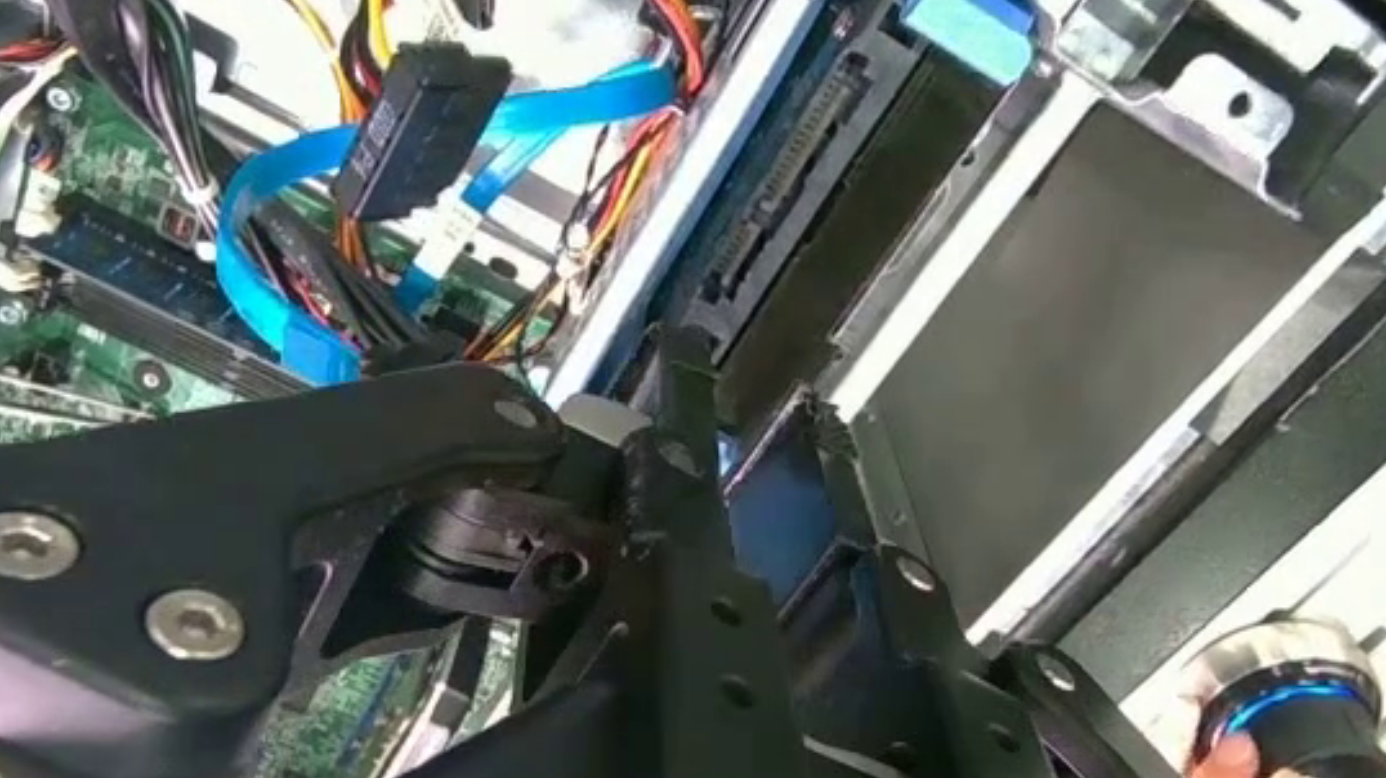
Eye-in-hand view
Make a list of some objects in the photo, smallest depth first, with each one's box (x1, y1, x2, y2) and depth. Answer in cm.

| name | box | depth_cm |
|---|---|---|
| black cable connector | [332, 44, 513, 222] | 11.5 |
| black cable bundle | [252, 198, 428, 348] | 24.1 |
| green circuit board | [49, 75, 515, 325] | 28.3 |

